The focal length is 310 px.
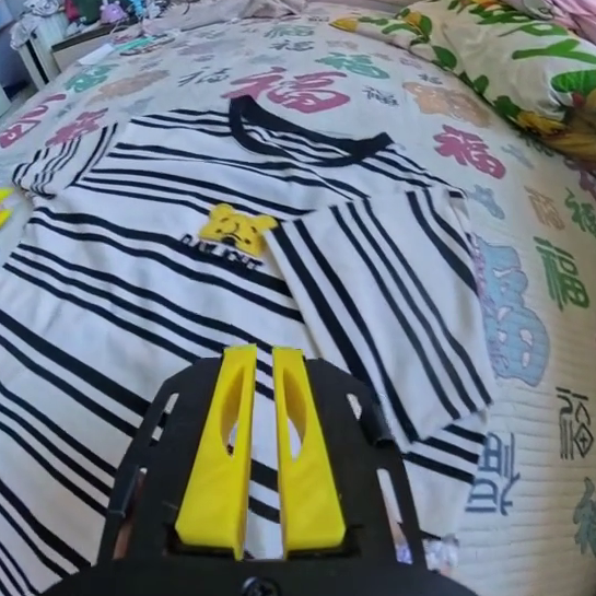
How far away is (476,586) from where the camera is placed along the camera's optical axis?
13.5 centimetres

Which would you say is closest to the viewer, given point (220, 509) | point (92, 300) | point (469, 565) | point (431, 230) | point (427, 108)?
point (220, 509)

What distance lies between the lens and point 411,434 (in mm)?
185

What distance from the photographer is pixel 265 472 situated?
16.5cm

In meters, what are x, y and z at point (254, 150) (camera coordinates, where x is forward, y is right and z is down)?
(0.324, -0.045, -0.165)

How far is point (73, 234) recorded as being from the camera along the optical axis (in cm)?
26.4

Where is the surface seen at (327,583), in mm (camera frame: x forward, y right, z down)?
(38, 7, 48)

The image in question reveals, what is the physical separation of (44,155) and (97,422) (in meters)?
0.447

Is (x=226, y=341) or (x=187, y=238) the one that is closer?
(x=226, y=341)

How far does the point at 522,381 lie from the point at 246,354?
245 mm

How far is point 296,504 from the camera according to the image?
57 mm

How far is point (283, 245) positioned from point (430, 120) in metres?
0.360

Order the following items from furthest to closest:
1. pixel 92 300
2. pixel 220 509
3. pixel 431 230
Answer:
pixel 431 230 > pixel 92 300 > pixel 220 509

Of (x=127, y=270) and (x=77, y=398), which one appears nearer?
(x=77, y=398)

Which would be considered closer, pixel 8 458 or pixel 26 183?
pixel 8 458

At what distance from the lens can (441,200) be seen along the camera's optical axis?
29.9 cm

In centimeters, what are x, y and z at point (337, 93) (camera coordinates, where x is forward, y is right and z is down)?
(43.6, 6.7, -32.3)

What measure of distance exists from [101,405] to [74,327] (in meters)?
0.075

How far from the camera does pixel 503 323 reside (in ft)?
0.807

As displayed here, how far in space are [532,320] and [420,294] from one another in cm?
13.1

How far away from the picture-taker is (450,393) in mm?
201

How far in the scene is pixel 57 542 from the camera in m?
0.130

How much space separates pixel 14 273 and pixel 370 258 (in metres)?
0.358
